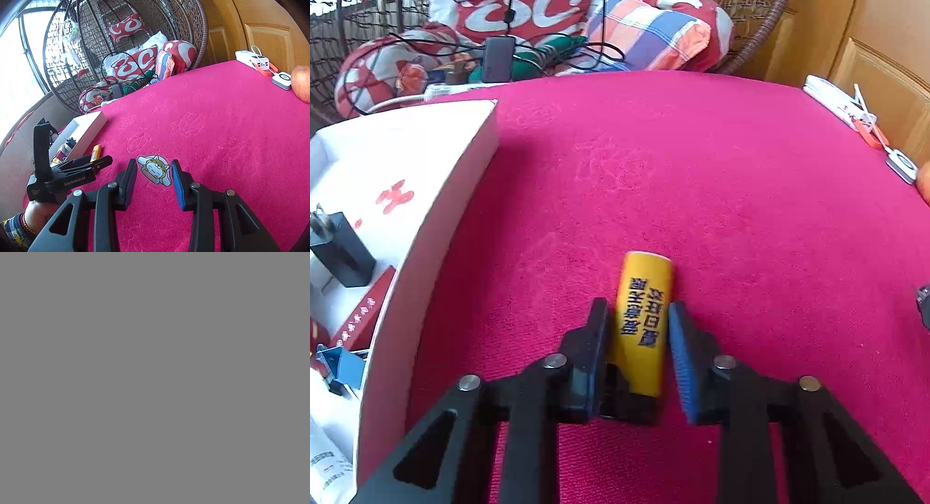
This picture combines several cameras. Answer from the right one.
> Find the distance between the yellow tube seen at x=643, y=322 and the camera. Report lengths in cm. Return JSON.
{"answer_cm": 11.3}
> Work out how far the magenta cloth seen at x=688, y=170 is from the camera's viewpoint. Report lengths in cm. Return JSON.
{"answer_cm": 19.9}
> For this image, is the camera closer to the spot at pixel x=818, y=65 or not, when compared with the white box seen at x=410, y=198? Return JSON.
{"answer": false}
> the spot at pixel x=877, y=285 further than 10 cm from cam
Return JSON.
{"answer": true}
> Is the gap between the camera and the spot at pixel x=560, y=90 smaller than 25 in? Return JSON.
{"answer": true}
